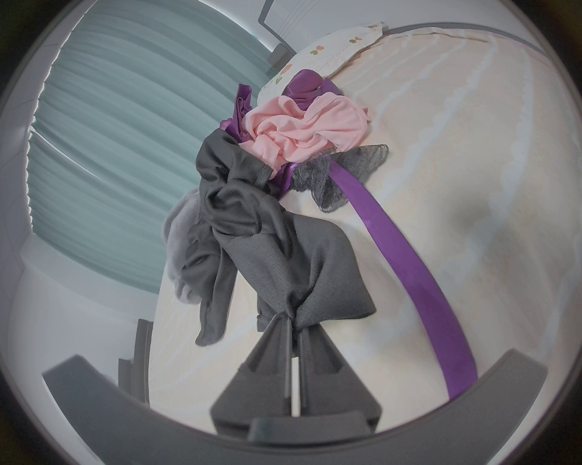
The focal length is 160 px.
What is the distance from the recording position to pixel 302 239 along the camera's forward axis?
13.1 centimetres

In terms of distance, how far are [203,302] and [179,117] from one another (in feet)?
4.59

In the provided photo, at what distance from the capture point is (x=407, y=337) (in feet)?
0.22

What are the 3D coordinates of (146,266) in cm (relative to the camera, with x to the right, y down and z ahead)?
(-192.9, 45.2, 162.2)

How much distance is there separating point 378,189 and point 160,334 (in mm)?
893

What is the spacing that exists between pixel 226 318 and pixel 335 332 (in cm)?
16.1

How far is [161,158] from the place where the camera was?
3.331 feet

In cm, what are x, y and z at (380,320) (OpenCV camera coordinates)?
(5.6, 5.4, 8.1)

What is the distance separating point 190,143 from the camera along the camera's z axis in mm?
1043

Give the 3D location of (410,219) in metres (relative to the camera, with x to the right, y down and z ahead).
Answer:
(0.082, -0.009, 0.091)

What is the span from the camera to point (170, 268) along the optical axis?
0.25 metres

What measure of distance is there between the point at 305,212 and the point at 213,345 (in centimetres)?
23.3

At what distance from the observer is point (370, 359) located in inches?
2.89

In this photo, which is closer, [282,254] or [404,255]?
[404,255]

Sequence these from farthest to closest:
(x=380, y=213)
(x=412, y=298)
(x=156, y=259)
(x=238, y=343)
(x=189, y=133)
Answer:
(x=156, y=259) > (x=189, y=133) > (x=238, y=343) > (x=380, y=213) > (x=412, y=298)

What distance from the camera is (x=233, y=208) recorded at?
0.592 feet

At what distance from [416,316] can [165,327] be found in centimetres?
73.6

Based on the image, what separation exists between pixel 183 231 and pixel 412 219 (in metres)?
0.34

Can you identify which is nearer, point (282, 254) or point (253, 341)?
point (282, 254)

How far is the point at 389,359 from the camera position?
66mm

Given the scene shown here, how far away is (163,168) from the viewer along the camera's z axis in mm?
1074

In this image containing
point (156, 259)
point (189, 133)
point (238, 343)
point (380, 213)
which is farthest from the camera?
point (156, 259)

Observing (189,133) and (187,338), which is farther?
(189,133)
